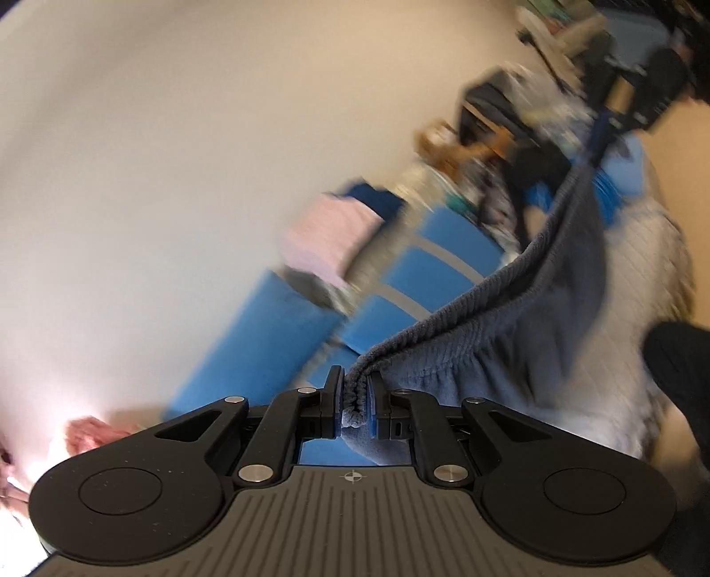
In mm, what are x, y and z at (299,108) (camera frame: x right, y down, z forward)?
(-220, -811, 1224)

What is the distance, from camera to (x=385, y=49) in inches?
54.94

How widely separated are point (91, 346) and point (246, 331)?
0.63 meters

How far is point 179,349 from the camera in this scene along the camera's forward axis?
1.04m

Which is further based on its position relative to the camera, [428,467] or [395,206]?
[395,206]

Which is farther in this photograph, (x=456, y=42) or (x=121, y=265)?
(x=456, y=42)

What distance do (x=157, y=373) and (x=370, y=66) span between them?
5.469 feet

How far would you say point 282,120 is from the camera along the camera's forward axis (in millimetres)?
1197

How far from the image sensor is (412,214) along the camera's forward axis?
1.16 meters

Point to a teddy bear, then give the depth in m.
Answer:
(439,147), 1.262 m

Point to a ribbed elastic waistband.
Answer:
[460,333]

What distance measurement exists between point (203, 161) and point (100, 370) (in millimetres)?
871

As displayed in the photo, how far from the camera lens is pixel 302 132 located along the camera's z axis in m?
1.23

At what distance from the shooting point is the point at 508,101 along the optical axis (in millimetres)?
1168

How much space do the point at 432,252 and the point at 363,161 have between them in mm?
555

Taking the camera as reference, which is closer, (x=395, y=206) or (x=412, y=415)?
(x=412, y=415)

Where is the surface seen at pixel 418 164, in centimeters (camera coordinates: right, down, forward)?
(26.6, -53.7, 121.8)

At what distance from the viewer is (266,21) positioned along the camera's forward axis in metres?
1.18

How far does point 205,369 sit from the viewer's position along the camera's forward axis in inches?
37.67
